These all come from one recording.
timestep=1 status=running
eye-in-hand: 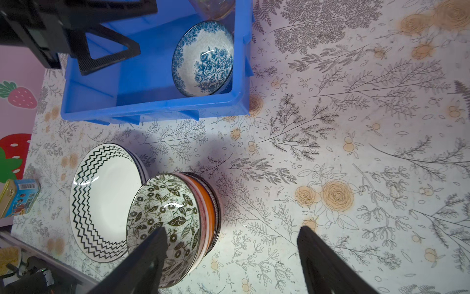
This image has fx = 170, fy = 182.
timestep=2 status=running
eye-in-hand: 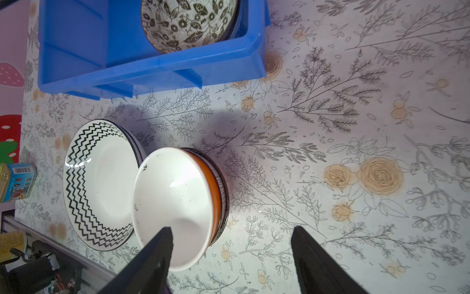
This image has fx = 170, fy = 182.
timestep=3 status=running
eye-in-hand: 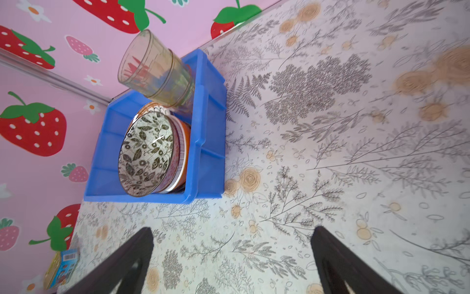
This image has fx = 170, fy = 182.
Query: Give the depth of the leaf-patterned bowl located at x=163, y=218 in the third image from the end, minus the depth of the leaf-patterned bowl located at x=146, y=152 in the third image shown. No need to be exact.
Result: -42 mm.
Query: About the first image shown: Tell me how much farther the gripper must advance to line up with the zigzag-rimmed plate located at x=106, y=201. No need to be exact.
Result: 209 mm.
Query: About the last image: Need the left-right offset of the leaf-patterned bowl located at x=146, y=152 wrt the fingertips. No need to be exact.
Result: Left by 147 mm.
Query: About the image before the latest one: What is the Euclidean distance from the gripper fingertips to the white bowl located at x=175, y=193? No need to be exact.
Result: 150 mm.
